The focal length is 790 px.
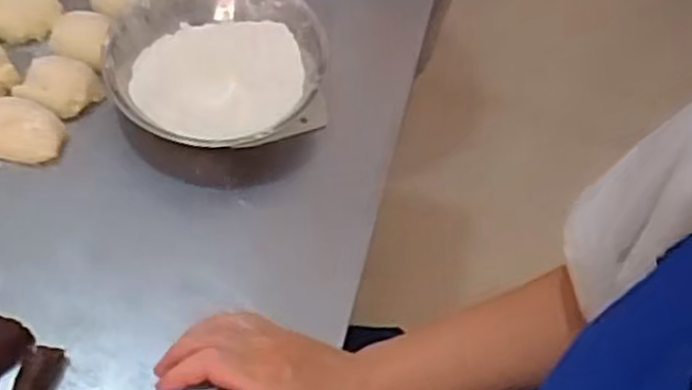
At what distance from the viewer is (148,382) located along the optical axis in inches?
21.94

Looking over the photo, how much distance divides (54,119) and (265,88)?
18.4 centimetres

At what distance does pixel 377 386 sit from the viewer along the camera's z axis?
0.52 m

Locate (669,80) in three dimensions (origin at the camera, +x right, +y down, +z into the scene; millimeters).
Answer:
(827, -293, 2280)

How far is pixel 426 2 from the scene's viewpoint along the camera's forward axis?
90.4 cm

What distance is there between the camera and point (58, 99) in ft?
2.13

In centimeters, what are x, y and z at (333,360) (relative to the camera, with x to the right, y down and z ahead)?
(-1.1, 11.3, 53.2)

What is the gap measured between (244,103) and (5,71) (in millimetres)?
214

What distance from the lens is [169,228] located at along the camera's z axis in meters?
0.64

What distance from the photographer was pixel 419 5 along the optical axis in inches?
35.43

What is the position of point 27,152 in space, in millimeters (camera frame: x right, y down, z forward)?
(-270, -36, 633)

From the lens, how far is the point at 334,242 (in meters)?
0.66

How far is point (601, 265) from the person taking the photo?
44.4 cm

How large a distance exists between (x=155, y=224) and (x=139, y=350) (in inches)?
4.60

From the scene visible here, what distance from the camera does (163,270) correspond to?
617mm

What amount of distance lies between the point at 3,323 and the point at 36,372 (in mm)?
51
